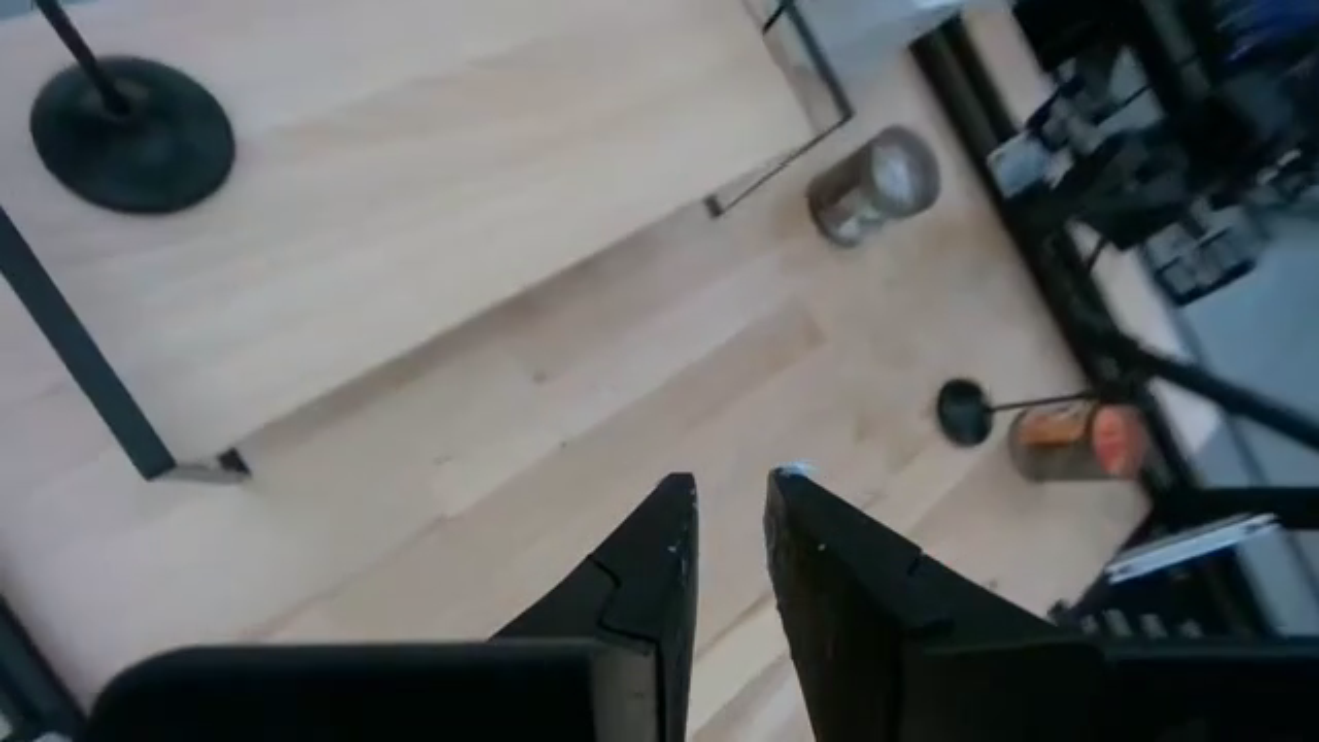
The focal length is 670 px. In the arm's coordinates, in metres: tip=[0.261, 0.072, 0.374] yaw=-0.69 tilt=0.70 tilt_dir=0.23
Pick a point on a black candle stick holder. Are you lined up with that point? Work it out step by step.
Black candle stick holder: at (130, 122)
Where the gripper would land if lowered straight down: (426, 503)
Gap right in the image ~ -0.144 m
Gap up in the image ~ 0.153 m
Image right, in the arm's axes = (cos(yaw), sin(yaw)) = (cos(-0.69), sin(-0.69)) = (0.771, -0.637)
Image up, in the arm's axes = (-sin(yaw), cos(yaw)) = (0.637, 0.771)
Move = gap right * image right + gap up * image up = -0.144 * (0.771, -0.637) + 0.153 * (0.637, 0.771) = (-0.014, 0.210) m
New position = tip + move = (0.261, 0.072) + (-0.014, 0.210) = (0.247, 0.282) m
Distance to move = sqrt((-0.014)**2 + 0.210**2) = 0.210 m
Lined up (within 0.02 m)? 0.210 >= 0.02, so no
